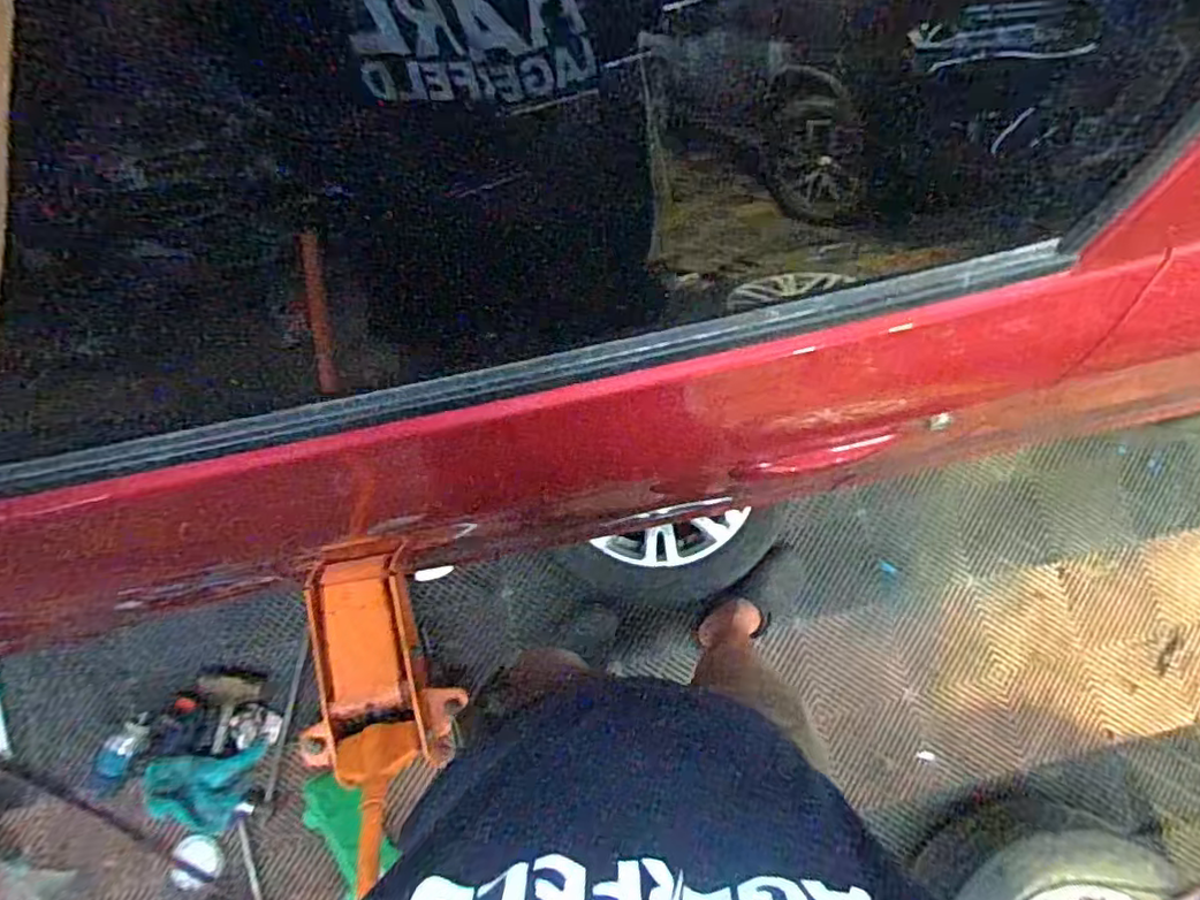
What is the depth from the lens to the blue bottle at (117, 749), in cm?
127.7
